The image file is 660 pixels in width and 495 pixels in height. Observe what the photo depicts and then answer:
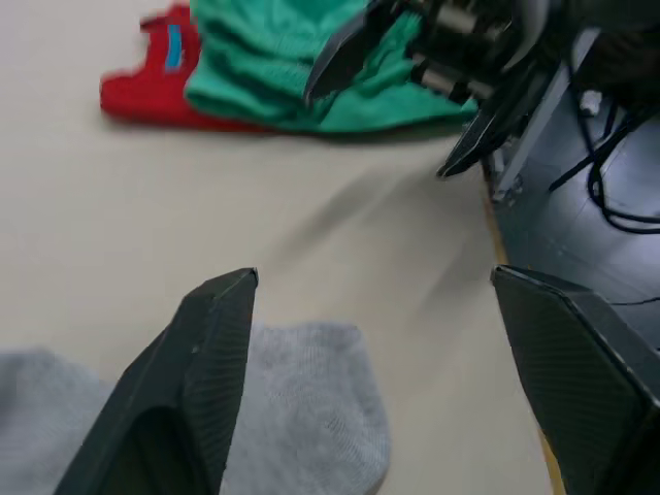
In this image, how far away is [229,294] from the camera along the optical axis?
0.261 feet

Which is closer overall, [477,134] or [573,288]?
[573,288]

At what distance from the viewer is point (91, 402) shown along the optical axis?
152mm

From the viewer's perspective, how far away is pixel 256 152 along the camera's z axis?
0.932ft

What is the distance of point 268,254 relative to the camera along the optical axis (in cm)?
21.8

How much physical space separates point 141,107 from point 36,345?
179 mm

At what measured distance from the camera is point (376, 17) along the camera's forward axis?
207mm

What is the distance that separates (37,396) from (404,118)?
10.55 inches

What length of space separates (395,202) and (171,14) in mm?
273

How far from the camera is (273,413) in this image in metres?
0.158

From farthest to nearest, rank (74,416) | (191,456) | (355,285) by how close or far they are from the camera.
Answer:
(355,285) > (74,416) > (191,456)

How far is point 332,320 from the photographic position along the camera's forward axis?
0.630ft

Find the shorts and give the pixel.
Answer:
(300, 72)

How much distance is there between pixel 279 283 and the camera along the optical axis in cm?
20.4

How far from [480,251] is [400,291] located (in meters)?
0.065

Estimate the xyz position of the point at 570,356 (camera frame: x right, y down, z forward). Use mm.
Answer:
(42, 19, 69)

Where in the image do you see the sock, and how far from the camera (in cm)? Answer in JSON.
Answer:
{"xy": [300, 403], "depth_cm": 16.2}

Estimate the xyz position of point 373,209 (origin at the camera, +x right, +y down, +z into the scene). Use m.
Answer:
(0.028, -0.023, 0.255)

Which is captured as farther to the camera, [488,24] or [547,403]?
[488,24]
